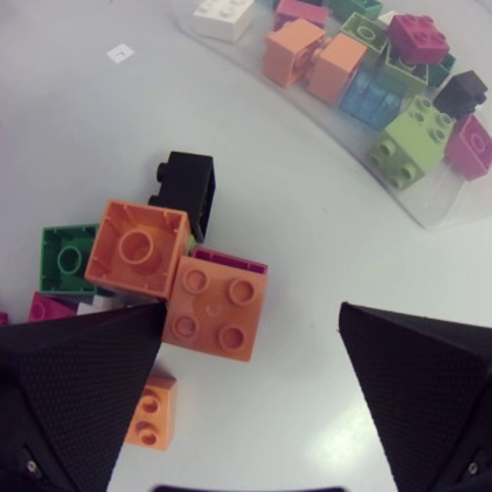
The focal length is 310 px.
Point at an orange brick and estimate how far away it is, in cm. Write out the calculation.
Position in the image: (216, 302)
Edges: (171, 298), (259, 319)
Apparent size = √((259 − 171)² + (319 − 298)²) = 90 px
Real size ≈ 3.1 cm
Depth = focal length × real size / apparent size = 310 × 3.1 / 90 = 10.7 cm
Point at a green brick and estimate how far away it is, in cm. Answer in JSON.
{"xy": [67, 239], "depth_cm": 13.2}
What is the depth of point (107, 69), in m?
0.17
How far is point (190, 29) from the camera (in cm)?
17.8
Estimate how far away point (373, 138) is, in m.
0.14
